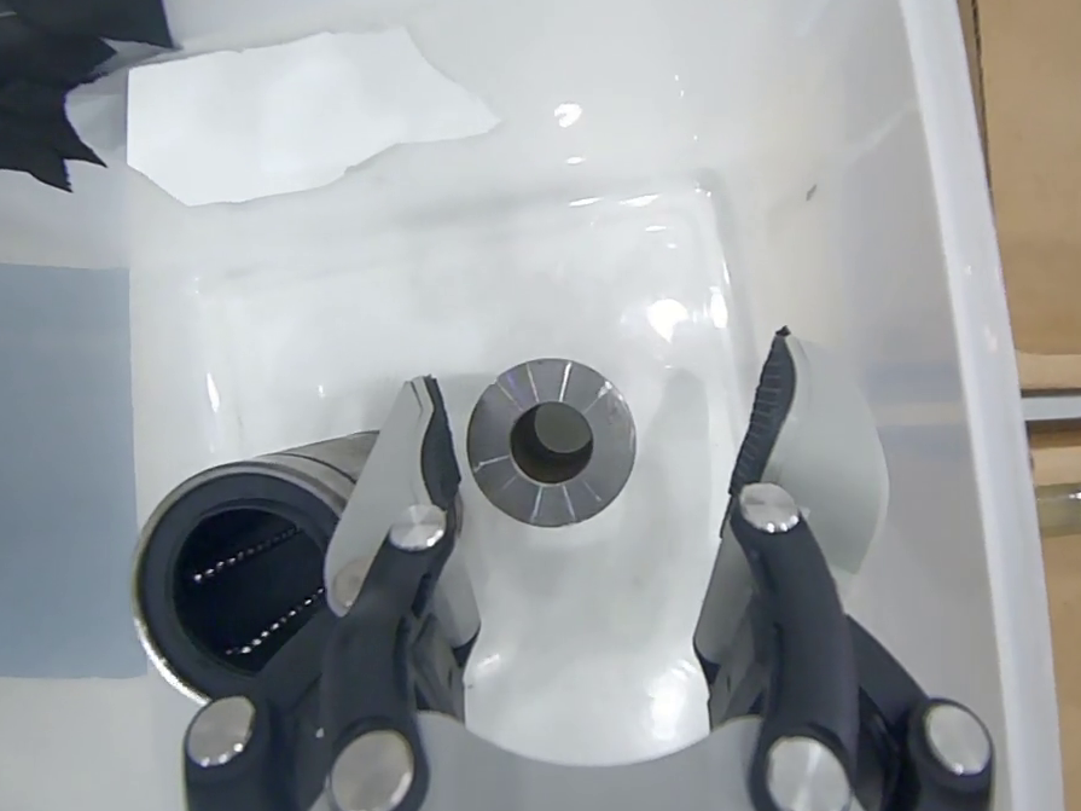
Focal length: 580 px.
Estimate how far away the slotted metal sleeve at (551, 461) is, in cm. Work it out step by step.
Actual size ≈ 3.8 cm
Opposite edges: (551, 359), (551, 526)
Size in pixels = 526 - 359 = 167 px
Distance from the camera = focal length · actual size / size in pixels = 580 · 3.8 / 167 = 13.2 cm
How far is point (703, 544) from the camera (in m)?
0.181
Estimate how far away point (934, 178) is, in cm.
8.4
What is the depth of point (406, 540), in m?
0.087
